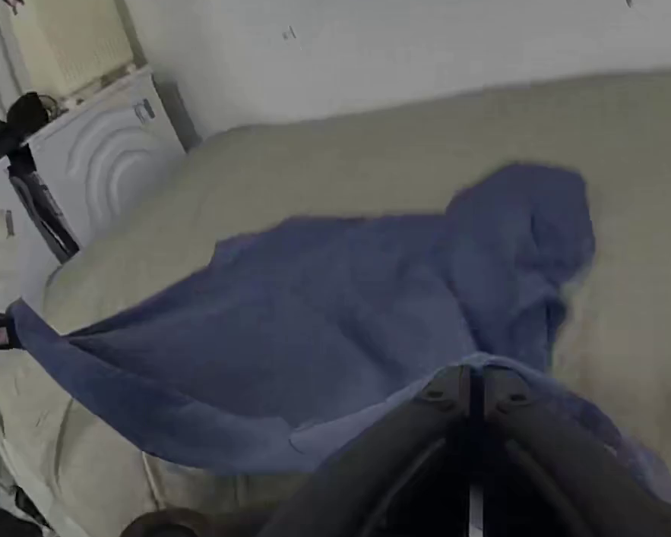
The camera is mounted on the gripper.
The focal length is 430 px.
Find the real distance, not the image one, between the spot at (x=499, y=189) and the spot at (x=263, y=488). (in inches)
The distance is about 18.0 in.

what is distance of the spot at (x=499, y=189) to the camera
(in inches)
Somewhere near 21.4 in.

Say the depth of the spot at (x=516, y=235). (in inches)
It's 18.4 in away.

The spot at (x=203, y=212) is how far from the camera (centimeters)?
Estimated at 97.2 cm.

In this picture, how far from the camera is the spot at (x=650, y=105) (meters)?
Somewhere near 0.599 m.

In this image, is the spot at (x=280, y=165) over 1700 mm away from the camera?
Nope

